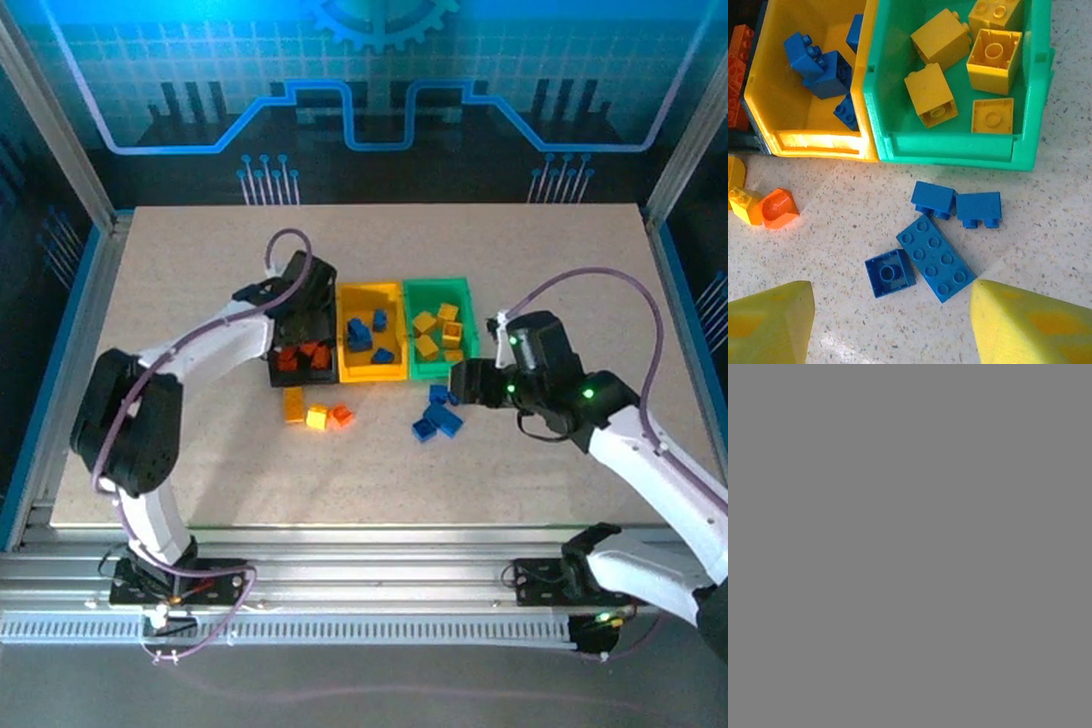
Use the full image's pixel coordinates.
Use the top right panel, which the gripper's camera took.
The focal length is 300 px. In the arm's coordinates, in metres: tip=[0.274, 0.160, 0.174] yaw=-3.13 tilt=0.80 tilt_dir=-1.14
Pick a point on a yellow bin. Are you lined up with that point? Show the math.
Yellow bin: pixel (813, 140)
Spot straight below the gripper: (964, 275)
Gap right in the image ≈ -0.123 m
Gap up in the image ≈ 0.118 m
Image right, in the arm's axes = (cos(yaw), sin(yaw)) = (cos(-3.13), sin(-3.13)) = (-1.000, -0.012)
Image up, in the arm's axes = (-sin(yaw), cos(yaw)) = (0.012, -1.000)
Move = gap right * image right + gap up * image up = -0.123 * (-1.000, -0.012) + 0.118 * (0.012, -1.000) = (0.124, -0.117) m
Goal = tip + move = (0.274, 0.160) + (0.124, -0.117) = (0.398, 0.043) m
Length of the move = sqrt(0.124^2 + (-0.117)^2) = 0.170 m
Lined up (within 0.02 m)? 0.170 >= 0.02, so no
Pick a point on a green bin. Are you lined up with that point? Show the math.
Green bin: pixel (954, 144)
Spot straight below the gripper: (964, 275)
Gap right in the image ≈ 0.004 m
Gap up in the image ≈ 0.094 m
Image right, in the arm's axes = (cos(yaw), sin(yaw)) = (cos(-3.13), sin(-3.13)) = (-1.000, -0.012)
Image up, in the arm's axes = (-sin(yaw), cos(yaw)) = (0.012, -1.000)
Move = gap right * image right + gap up * image up = 0.004 * (-1.000, -0.012) + 0.094 * (0.012, -1.000) = (-0.003, -0.094) m
Goal = tip + move = (0.274, 0.160) + (-0.003, -0.094) = (0.271, 0.066) m
Length of the move = sqrt((-0.003)^2 + (-0.094)^2) = 0.094 m
Lined up (within 0.02 m)? 0.094 >= 0.02, so no
